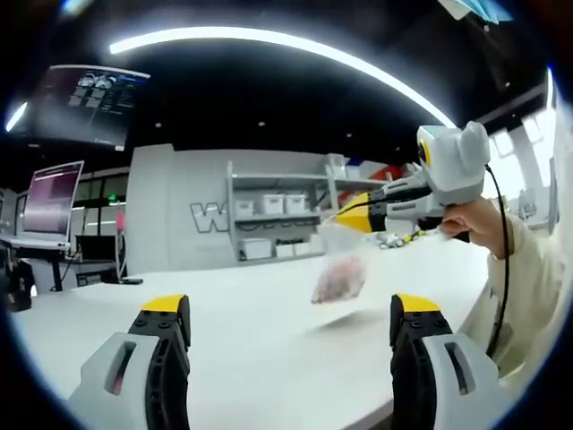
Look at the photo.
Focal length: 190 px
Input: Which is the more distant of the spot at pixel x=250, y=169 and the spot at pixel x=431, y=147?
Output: the spot at pixel x=250, y=169
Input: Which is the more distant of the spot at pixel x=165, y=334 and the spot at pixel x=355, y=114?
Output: the spot at pixel x=355, y=114
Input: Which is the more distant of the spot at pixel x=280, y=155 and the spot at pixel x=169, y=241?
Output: the spot at pixel x=280, y=155
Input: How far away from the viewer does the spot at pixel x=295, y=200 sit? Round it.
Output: 2.7 m
